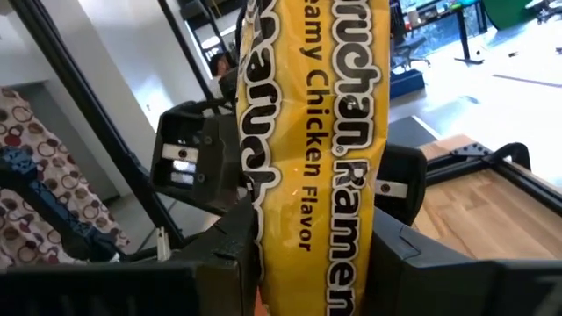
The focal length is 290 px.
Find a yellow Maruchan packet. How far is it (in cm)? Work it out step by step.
Pixel: (313, 104)
Opposite edges: (241, 158), (380, 158)
Span in pixels = 380 - 241 = 139 px
Physical span ≈ 3.6 cm
Distance from the camera = focal length × physical span / span in pixels = 290 × 3.6 / 139 = 7.5 cm
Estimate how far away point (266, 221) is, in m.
0.08
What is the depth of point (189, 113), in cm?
19.7
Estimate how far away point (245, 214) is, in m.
0.08
